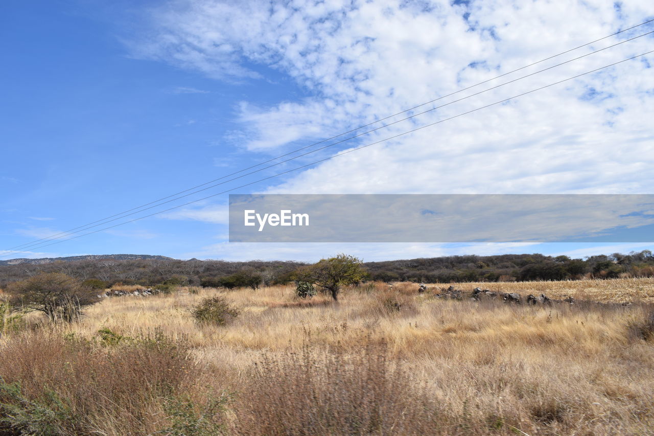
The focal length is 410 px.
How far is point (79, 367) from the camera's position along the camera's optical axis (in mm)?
5336

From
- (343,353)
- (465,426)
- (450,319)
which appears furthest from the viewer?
(450,319)

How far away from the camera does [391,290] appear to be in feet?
67.2

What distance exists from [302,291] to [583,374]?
18.1 meters

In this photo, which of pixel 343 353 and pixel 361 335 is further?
pixel 361 335

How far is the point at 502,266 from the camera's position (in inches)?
2002

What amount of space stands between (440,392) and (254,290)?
82.9ft

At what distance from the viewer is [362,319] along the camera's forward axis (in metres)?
13.0

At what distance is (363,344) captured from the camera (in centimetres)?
764

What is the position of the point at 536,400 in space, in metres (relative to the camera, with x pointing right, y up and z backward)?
(2.39, -2.09, -4.62)

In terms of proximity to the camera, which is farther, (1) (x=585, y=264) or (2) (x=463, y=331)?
(1) (x=585, y=264)

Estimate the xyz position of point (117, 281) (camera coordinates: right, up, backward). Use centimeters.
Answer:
(-2329, -704, -4503)

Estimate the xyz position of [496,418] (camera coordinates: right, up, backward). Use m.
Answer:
(1.72, -2.04, -4.12)

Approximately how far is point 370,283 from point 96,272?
54.2 meters

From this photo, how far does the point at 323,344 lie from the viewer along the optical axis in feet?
27.3

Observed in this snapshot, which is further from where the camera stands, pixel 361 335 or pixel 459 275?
pixel 459 275

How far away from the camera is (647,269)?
23562mm

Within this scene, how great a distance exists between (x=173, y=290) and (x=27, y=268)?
53863 millimetres

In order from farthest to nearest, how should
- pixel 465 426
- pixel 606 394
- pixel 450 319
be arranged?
pixel 450 319 → pixel 606 394 → pixel 465 426

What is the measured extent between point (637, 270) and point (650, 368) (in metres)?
22.4

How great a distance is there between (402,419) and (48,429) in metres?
3.87

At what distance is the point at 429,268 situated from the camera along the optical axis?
59.1m

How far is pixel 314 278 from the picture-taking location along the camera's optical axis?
20.8m
